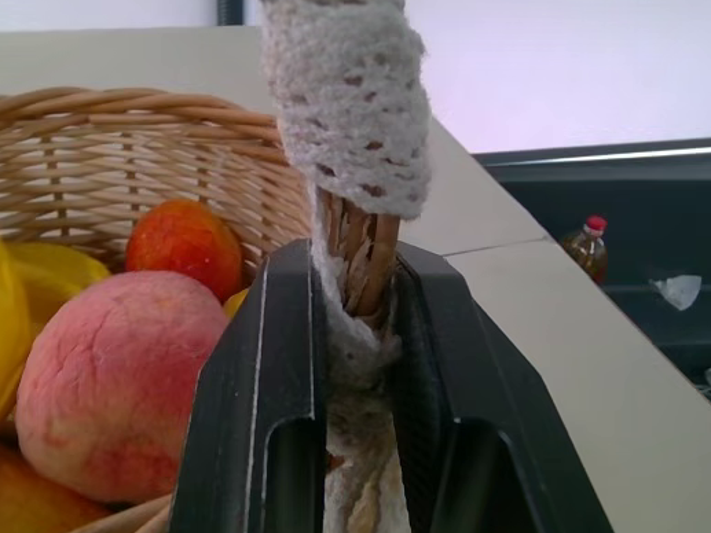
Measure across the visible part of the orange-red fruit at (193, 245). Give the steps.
Physical span ≈ 4.4 cm
Edges: (135, 226), (241, 262)
Span in the image = √((241 − 135)² + (262 − 226)²) = 112 px
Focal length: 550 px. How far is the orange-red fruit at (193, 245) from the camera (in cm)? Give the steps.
Depth = focal length × physical span ÷ span in the image = 550 × 4.4 ÷ 112 = 21.6 cm
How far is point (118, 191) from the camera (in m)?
0.24
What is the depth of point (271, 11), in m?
0.07
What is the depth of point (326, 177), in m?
0.07
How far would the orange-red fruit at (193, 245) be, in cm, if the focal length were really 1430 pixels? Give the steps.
Depth = focal length × physical span ÷ span in the image = 1430 × 4.4 ÷ 112 = 56.2 cm
